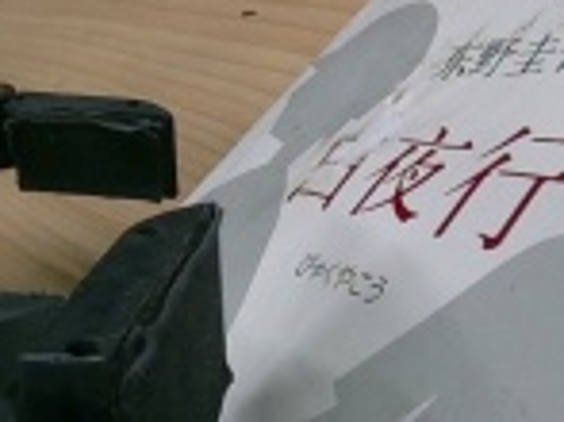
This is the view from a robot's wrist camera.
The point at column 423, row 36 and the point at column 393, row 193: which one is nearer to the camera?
the point at column 393, row 193
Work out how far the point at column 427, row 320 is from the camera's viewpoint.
approx. 9.1 centimetres
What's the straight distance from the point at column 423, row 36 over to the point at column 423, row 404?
approx. 9.6 centimetres
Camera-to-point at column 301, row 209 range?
approx. 14.4 centimetres
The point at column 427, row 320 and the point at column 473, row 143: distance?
approx. 2.8 centimetres
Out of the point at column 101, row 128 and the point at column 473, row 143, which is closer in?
the point at column 473, row 143
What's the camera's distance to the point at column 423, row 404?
approx. 8.4 centimetres
